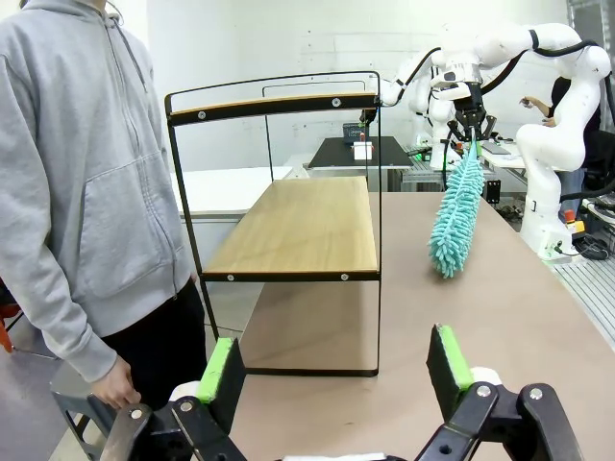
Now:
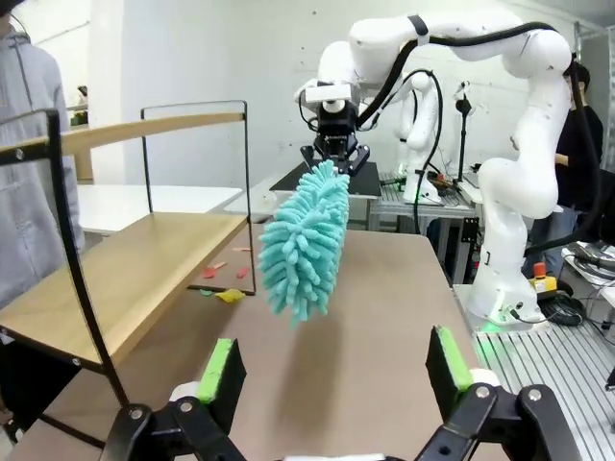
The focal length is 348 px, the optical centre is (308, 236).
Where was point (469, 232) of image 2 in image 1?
[492, 194]
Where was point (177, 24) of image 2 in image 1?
[193, 16]
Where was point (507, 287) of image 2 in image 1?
[551, 228]
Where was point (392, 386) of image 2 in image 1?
[506, 293]
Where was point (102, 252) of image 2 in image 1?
[266, 209]
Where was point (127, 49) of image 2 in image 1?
[154, 42]
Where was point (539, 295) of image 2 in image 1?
[573, 235]
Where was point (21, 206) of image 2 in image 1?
[148, 179]
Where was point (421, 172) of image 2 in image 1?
[446, 141]
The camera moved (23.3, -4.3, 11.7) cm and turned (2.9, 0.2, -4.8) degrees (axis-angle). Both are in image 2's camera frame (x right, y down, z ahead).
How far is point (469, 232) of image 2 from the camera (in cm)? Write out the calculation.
Match in image 1: (492, 194)
Lens distortion: too large to triangulate
Depth ~ 183.8 cm
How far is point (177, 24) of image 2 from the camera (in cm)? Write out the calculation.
Match in image 1: (193, 16)
Lens distortion: too large to triangulate
Depth ~ 207.7 cm
